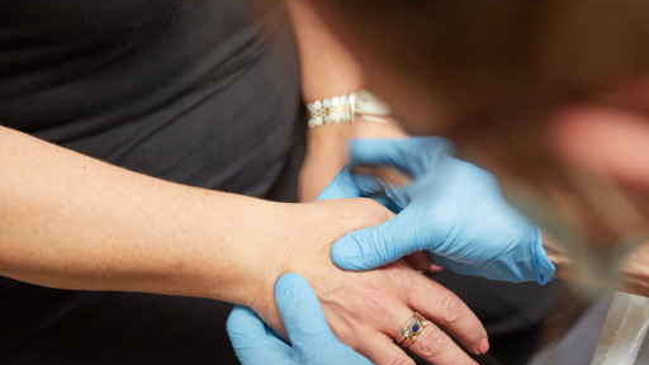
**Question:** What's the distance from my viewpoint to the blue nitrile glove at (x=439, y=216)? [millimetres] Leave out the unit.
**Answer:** 487

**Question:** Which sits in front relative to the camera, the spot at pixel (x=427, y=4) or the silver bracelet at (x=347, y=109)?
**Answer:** spot at pixel (x=427, y=4)

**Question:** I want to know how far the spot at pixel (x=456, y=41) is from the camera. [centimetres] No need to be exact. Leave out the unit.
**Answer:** 23

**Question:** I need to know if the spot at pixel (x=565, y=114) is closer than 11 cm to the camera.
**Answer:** Nope.

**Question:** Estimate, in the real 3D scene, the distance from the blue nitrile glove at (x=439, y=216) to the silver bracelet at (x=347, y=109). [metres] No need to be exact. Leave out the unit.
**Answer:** 0.17

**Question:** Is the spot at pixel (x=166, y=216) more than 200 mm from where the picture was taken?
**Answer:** Yep.

